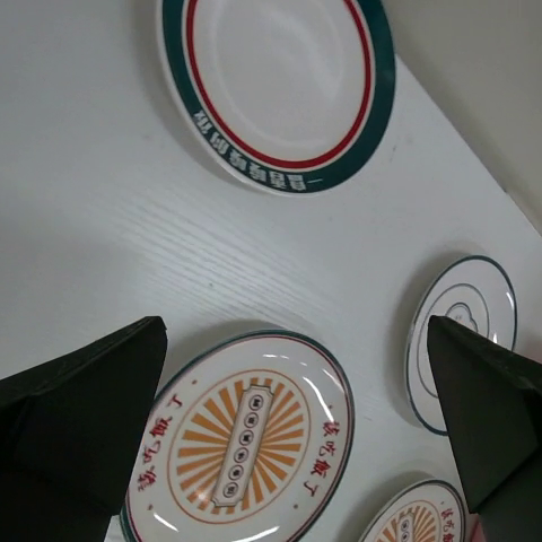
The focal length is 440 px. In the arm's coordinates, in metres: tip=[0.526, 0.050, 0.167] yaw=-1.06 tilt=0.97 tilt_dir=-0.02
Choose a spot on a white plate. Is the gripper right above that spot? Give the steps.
White plate: at (473, 293)
Where the gripper would land: (157, 286)
Error right in the picture ≈ 0.315 m
Error up in the picture ≈ -0.030 m
Picture right, in the arm's axes = (cos(yaw), sin(yaw)) = (cos(-1.06), sin(-1.06)) = (0.489, -0.872)
Picture up, in the arm's axes = (-sin(yaw), cos(yaw)) = (0.872, 0.489)
Move = error right × picture right + error up × picture up = 0.315 × (0.489, -0.872) + (-0.030) × (0.872, 0.489) = (0.128, -0.289) m
Target = tip + move = (0.526, 0.050) + (0.128, -0.289) = (0.654, -0.239) m
Length of the move = √(0.128² + (-0.289)²) = 0.316 m
Lined up (within 0.02 m)? 0.316 ≥ 0.02, so no
